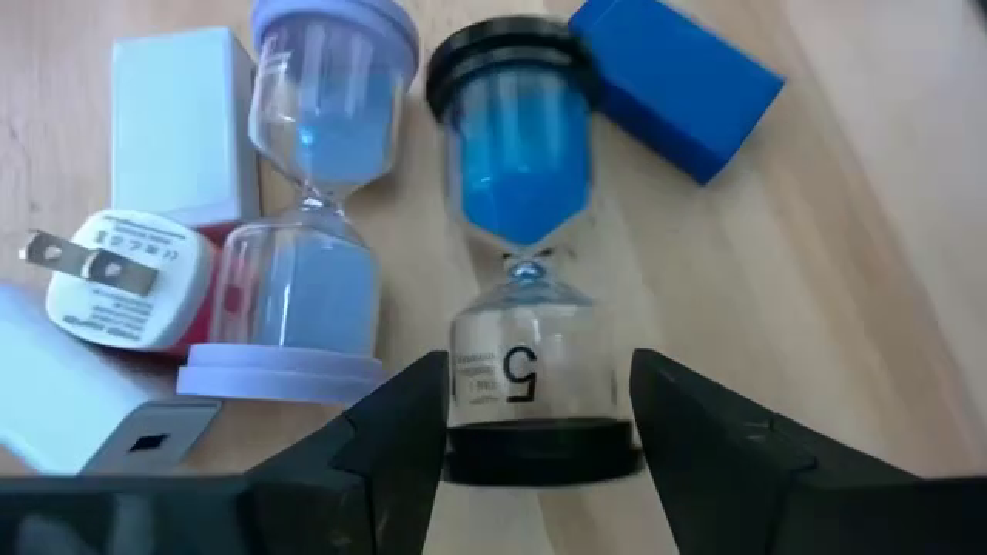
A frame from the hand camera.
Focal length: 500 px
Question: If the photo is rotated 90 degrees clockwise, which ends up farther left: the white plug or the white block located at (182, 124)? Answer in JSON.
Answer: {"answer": "the white plug"}

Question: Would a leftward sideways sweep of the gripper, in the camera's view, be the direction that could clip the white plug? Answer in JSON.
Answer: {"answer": "yes"}

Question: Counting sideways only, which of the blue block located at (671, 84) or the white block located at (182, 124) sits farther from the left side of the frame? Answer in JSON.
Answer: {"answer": "the blue block"}

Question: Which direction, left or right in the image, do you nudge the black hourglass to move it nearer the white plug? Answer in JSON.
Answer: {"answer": "left"}

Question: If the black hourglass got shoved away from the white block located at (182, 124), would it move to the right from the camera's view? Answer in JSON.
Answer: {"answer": "yes"}

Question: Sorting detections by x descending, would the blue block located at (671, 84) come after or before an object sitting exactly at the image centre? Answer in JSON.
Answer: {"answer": "before"}

